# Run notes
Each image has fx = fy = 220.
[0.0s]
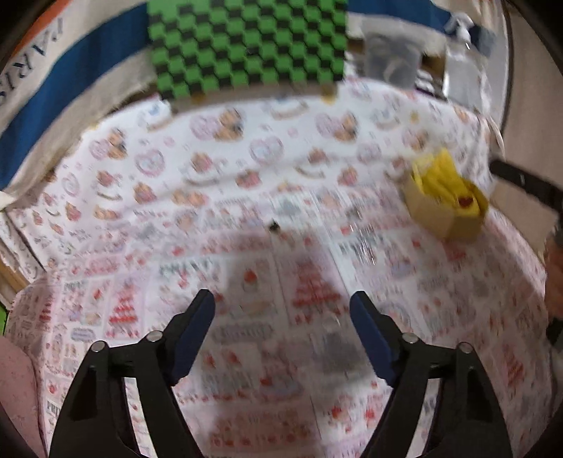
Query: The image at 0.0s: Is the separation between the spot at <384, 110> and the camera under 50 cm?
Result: Yep
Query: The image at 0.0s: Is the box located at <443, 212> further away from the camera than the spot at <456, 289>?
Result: Yep
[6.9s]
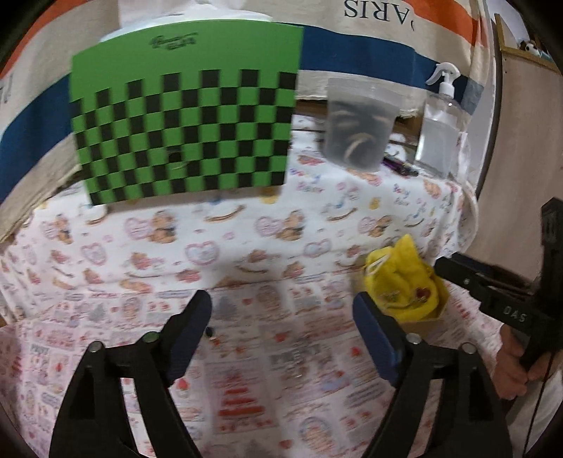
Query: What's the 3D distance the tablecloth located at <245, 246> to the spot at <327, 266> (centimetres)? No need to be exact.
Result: About 12 cm, straight-line.
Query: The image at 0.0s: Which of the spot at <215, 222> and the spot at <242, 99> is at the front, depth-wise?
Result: The spot at <242, 99> is nearer.
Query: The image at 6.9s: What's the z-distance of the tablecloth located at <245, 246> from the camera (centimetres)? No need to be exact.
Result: Approximately 23 cm.
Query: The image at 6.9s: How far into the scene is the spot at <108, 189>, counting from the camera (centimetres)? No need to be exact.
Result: It's about 13 cm away.
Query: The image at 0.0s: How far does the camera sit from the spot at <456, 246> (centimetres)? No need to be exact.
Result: 19 cm or so.
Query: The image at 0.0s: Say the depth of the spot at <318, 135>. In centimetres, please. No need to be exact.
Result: Its depth is about 22 cm.
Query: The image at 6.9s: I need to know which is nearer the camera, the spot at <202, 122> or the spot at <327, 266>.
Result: The spot at <202, 122> is the nearer one.
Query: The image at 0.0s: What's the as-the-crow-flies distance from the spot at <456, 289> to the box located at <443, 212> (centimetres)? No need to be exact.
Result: It comes to 9 cm.
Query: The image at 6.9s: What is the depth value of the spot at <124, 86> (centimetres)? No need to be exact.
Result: Roughly 9 cm.
